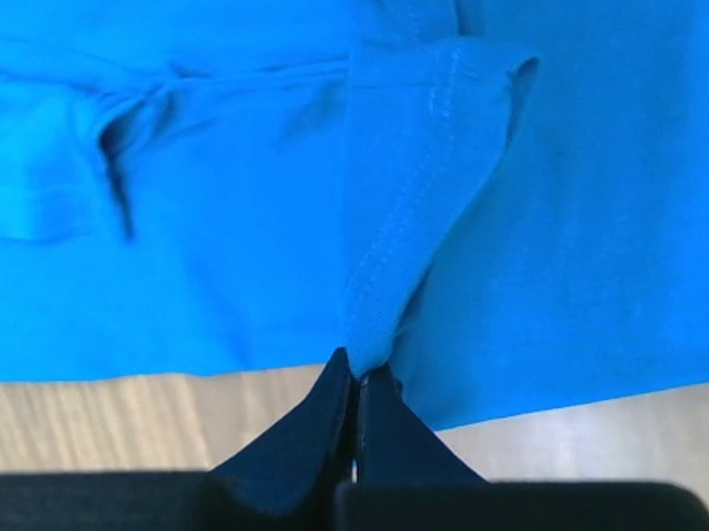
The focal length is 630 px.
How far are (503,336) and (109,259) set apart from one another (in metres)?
0.161

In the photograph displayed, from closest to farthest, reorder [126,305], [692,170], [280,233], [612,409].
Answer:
[692,170] → [612,409] → [280,233] → [126,305]

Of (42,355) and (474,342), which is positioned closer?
(474,342)

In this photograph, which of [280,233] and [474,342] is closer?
[474,342]

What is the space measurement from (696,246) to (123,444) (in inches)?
9.44

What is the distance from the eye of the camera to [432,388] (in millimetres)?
217

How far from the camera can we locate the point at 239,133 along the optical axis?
23.5 centimetres

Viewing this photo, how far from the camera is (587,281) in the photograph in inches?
7.94

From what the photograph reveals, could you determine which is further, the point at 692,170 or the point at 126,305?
the point at 126,305

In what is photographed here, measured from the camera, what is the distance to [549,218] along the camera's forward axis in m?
0.202

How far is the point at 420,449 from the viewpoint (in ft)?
0.285

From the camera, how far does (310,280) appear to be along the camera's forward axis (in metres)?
0.235

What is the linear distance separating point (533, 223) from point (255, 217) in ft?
0.332

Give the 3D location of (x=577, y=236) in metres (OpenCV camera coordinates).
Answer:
(0.072, -0.009, 0.201)

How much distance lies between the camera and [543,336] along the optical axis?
0.682 feet

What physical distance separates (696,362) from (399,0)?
0.152 m

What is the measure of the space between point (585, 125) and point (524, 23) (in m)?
0.037

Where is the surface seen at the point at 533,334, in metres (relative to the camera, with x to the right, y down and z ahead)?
(0.060, 0.023, 0.209)

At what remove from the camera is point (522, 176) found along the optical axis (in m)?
0.201

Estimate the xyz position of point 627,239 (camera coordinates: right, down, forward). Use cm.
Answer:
(8.7, -0.8, 19.7)

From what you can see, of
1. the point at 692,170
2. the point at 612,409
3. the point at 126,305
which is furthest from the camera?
the point at 126,305

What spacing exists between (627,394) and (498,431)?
4.8 cm

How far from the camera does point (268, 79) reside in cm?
22.5
